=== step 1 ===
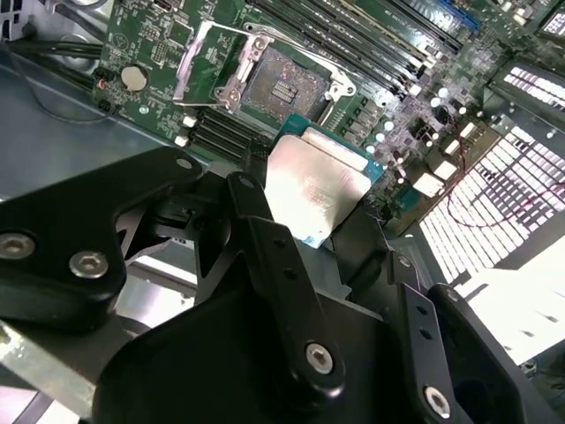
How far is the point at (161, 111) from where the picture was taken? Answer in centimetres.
30.5 centimeters
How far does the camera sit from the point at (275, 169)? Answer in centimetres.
14.1 centimeters
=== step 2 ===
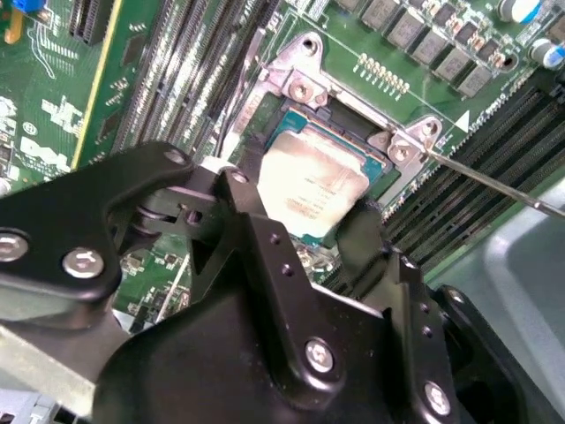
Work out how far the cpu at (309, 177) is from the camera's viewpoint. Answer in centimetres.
14.1 centimeters
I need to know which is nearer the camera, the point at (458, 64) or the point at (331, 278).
the point at (458, 64)
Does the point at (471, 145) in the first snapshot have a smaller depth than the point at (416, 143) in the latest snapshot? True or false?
false
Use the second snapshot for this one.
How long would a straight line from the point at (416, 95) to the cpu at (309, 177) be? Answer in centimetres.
5.0 centimeters
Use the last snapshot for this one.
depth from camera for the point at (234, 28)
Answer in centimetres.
11.7 centimeters
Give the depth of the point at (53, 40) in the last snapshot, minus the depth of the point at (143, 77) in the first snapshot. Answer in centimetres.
-15.9 centimeters
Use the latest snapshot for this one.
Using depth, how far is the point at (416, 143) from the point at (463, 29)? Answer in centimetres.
4.0 centimeters
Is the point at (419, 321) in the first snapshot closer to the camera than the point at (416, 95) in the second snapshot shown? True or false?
true
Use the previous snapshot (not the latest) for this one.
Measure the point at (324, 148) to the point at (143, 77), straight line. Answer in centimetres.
21.1 centimeters
